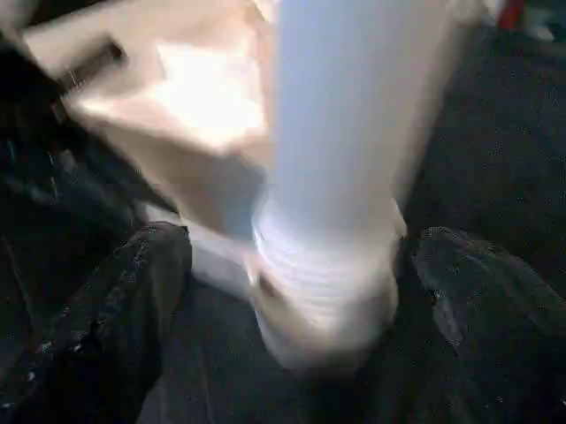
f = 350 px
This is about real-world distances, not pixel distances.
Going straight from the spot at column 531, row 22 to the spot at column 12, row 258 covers 0.643m.
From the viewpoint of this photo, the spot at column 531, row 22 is 0.476m away.
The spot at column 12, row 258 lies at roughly 0.184m from the camera.
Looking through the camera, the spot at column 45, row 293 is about 0.170m away.
